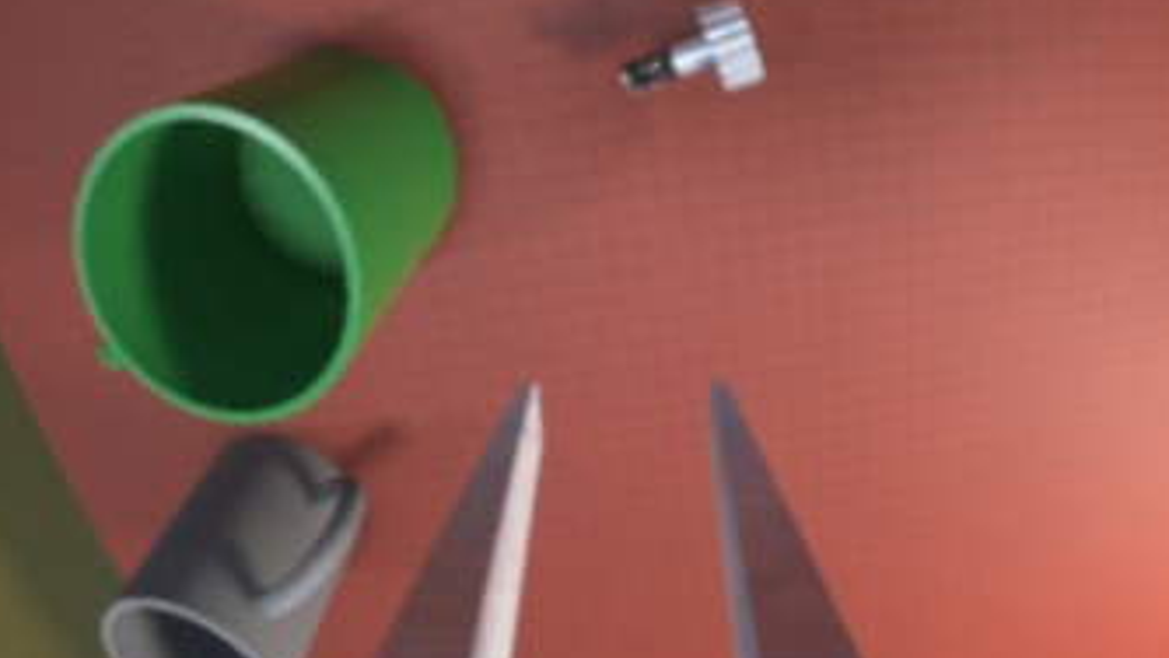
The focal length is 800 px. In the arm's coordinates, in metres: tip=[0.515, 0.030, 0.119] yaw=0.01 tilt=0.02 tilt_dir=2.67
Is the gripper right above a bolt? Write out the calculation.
Bolt: at (705, 50)
Going straight down, the gripper lands at: (640, 151)
Error right in the picture ≈ 0.020 m
Error up in the picture ≈ 0.036 m
Picture right, in the arm's axes = (cos(yaw), sin(yaw)) = (cos(0.01), sin(0.01)) = (1.000, 0.010)
Picture up, in the arm's axes = (-sin(yaw), cos(yaw)) = (-0.010, 1.000)
Move = error right × picture right + error up × picture up = 0.020 × (1.000, 0.010) + 0.036 × (-0.010, 1.000) = (0.020, 0.036) m
New position = tip + move = (0.515, 0.030) + (0.020, 0.036) = (0.535, 0.066) m
Distance to move = √(0.020² + 0.036²) = 0.041 m
Lined up (within 0.02 m)? 0.041 ≥ 0.02, so no
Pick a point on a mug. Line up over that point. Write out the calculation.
Mug: at (250, 236)
Going straight down, the gripper lands at: (640, 151)
Error right in the picture ≈ -0.139 m
Error up in the picture ≈ -0.019 m
Picture right, in the arm's axes = (cos(yaw), sin(yaw)) = (cos(0.01), sin(0.01)) = (1.000, 0.010)
Picture up, in the arm's axes = (-sin(yaw), cos(yaw)) = (-0.010, 1.000)
Move = error right × picture right + error up × picture up = -0.139 × (1.000, 0.010) + (-0.019) × (-0.010, 1.000) = (-0.139, -0.020) m
New position = tip + move = (0.515, 0.030) + (-0.139, -0.020) = (0.376, 0.010) m
Distance to move = √((-0.139)² + (-0.020)²) = 0.140 m
Lined up before moving (within 0.02 m)? 0.140 ≥ 0.02, so no
